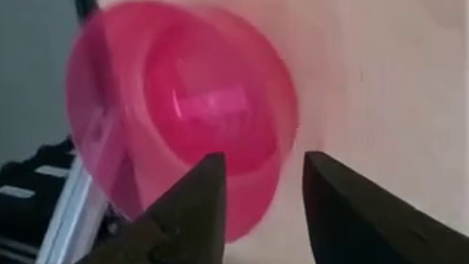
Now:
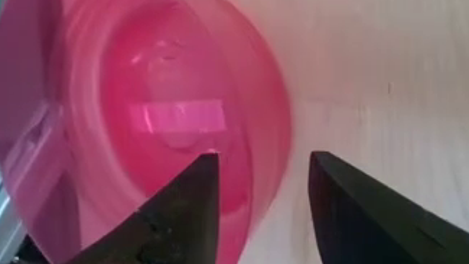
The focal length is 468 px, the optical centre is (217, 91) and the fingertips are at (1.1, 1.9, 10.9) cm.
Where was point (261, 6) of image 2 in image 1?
[262, 13]
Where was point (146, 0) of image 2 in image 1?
[173, 23]
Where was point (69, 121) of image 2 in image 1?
[124, 120]
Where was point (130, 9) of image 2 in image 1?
[161, 31]
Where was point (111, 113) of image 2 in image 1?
[156, 110]
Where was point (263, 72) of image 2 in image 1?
[270, 65]
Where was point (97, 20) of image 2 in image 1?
[135, 44]
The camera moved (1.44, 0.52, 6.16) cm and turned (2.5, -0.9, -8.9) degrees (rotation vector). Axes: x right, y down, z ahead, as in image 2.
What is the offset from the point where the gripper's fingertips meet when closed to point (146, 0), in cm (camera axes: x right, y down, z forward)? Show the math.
Same point in image 1: (173, 23)
Lens distortion: small
Corrected for the turn = (173, 23) rotated by (-2.5, 0.9, 8.9) degrees = (190, 38)
Disparity in x = 190 − 146 = 44 px
Pixels from centre = 190 − 217 = -27 px
Depth = (focal length × move right − pixels from centre × move ahead) ÷ disparity = (468 × 1.44 − (-27) × 6.16) ÷ 44 = (673.92 − (-166.32)) ÷ 44 = 840.24 ÷ 44 = 19.1 cm
Right of the camera = (x − centre x) × depth ÷ focal length = (146 − 217) × 19.1 ÷ 468 = -2.9 cm
Down from the camera = (y − centre y) × depth ÷ focal length = (0 − 91) × 19.1 ÷ 468 = -3.7 cm
Offset = (right, down, depth) − fingertips = (-2.9, -3.7, 19.1) − (1.1, 1.9, 10.9) = (-4.0, -5.6, 8.2) cm
If I closed now, would that point be between the fingertips? no
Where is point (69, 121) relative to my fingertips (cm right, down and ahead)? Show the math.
Same point in image 1: (124, 120)
Lens distortion: small
Corrected for the turn = (124, 120) rotated by (-2.5, 0.9, 8.9) degrees = (126, 126)
Disparity in x = 126 − 69 = 57 px
Pixels from centre = 126 − 217 = -91 px
Depth = (focal length × move right − pixels from centre × move ahead) ÷ disparity = (468 × 1.44 − (-91) × 6.16) ÷ 57 = (673.92 − (-560.56)) ÷ 57 = 1234.48 ÷ 57 = 21.7 cm
Right of the camera = (x − centre x) × depth ÷ focal length = (69 − 217) × 21.7 ÷ 468 = -6.9 cm
Down from the camera = (y − centre y) × depth ÷ focal length = (121 − 91) × 21.7 ÷ 468 = 1.4 cm
Offset = (right, down, depth) − fingertips = (-6.9, 1.4, 21.7) − (1.1, 1.9, 10.9) = (-8.0, -0.5, 10.8) cm
If I closed now, would that point be between the fingertips? no
